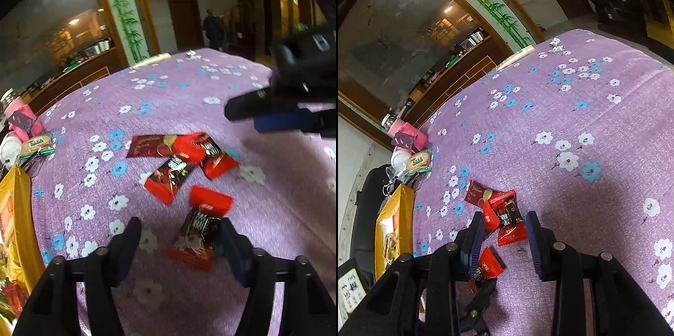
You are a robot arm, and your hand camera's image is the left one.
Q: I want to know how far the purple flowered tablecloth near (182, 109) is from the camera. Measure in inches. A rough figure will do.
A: Roughly 9 inches from the viewpoint.
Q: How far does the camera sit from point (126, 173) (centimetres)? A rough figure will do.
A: It's 18 centimetres away.
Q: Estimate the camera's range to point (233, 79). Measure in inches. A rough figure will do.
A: It's roughly 11 inches from the lens.
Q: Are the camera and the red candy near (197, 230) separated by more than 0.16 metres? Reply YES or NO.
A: NO
